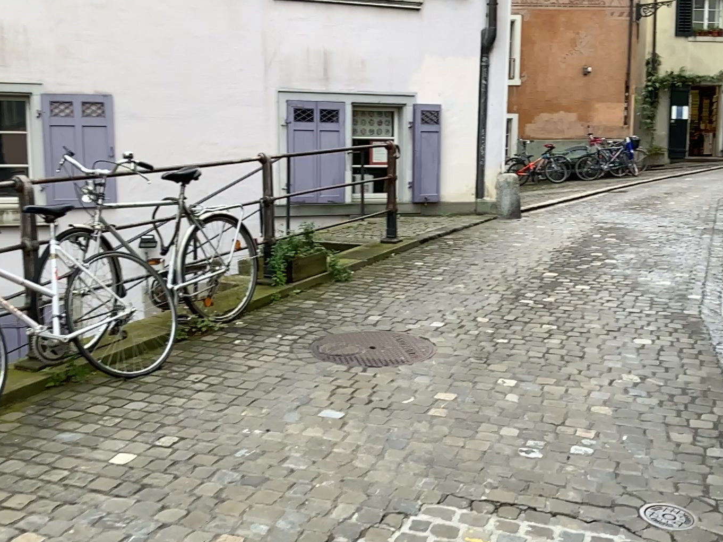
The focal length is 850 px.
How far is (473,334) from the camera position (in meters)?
4.98

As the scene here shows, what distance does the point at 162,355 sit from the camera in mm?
4519

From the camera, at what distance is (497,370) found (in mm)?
4342

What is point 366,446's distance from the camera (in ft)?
11.2

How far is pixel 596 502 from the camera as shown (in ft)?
9.72

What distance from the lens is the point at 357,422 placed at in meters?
3.65

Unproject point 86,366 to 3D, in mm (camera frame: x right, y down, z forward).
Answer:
(-1403, 491, 4321)

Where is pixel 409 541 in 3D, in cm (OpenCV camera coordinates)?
(15, 86, 269)

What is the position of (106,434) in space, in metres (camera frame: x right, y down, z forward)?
(-1.05, 0.68, 3.50)

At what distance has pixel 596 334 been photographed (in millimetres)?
4957

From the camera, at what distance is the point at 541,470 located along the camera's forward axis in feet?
10.5

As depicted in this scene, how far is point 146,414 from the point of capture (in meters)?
3.72
